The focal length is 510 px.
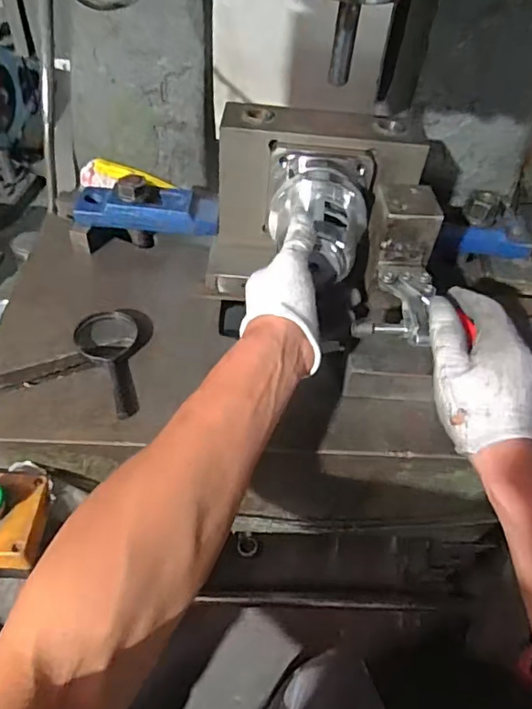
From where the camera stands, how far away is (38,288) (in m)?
0.562

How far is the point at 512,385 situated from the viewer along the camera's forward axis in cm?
34.7

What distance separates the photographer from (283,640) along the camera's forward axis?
40.24 inches

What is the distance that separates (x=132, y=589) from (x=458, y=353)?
0.862 feet

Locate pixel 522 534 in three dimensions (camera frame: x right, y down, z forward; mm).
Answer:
(165, 116, 330)

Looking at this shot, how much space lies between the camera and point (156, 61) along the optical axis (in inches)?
22.53

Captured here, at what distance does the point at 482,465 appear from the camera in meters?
0.349

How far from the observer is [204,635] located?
100.1 cm

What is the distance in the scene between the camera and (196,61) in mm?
572

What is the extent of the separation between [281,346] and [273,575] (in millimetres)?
900

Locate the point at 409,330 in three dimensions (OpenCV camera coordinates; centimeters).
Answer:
(11.4, -1.9, 40.6)

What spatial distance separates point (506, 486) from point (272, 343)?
0.182 m

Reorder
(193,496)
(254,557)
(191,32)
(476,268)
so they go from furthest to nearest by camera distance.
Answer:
(254,557) > (476,268) > (191,32) > (193,496)

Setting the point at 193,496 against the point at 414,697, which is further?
the point at 414,697

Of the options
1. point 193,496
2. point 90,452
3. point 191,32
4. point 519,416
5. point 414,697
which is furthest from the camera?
point 414,697

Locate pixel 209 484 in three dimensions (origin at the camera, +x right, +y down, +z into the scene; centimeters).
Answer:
(-3.3, 7.7, 30.4)

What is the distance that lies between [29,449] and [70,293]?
0.193 meters

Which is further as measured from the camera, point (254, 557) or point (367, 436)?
point (254, 557)

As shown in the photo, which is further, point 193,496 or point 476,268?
point 476,268

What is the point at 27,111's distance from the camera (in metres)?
1.638

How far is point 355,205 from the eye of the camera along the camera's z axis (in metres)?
0.486

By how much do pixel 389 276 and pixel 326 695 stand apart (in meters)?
0.470

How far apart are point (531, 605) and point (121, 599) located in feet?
0.843
